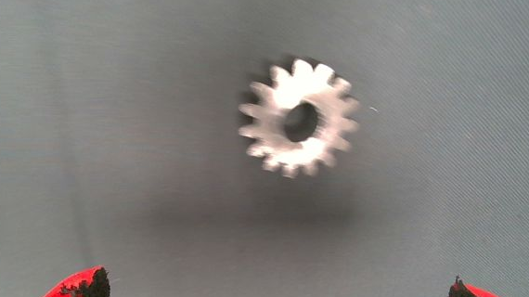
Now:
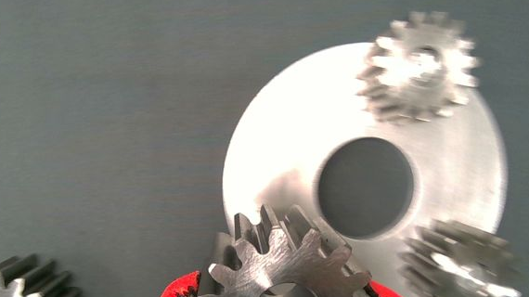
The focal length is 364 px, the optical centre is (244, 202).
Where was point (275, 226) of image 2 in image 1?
moved
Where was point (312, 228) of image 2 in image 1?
moved
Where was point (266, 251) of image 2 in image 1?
moved
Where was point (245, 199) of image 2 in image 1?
out of view
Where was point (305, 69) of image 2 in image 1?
out of view
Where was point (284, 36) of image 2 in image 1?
out of view
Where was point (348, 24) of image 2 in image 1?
out of view
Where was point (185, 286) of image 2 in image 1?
on the gripper
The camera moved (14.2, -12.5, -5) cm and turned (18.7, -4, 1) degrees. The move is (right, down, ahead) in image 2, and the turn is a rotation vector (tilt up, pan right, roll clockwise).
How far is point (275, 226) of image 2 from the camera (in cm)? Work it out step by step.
Same point in image 1: it moved, so can't triangulate
Depth by eye ~ 8.3 cm
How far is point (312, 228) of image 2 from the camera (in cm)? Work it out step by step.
Same point in image 1: it moved, so can't triangulate
Depth by eye ~ 8.2 cm
